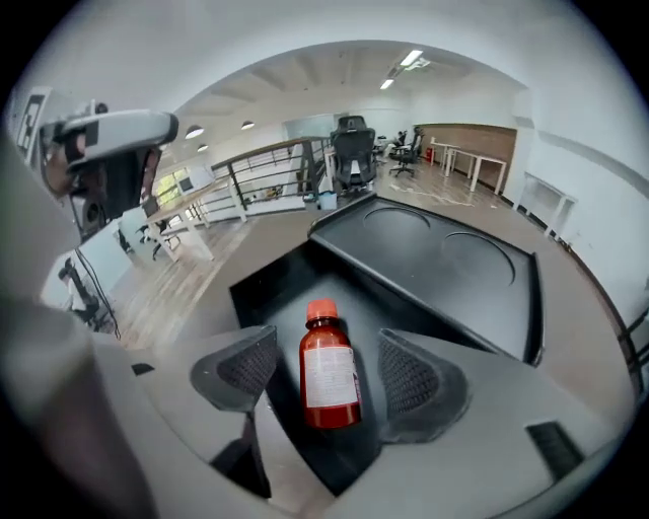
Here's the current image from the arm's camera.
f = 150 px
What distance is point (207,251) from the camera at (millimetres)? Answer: about 1836 mm
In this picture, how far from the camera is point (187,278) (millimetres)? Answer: about 1736 mm
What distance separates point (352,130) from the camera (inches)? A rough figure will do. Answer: about 64 in
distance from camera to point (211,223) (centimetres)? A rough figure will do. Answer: about 313 cm
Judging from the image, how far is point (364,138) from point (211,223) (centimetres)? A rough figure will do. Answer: about 361 cm
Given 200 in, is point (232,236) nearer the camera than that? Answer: yep
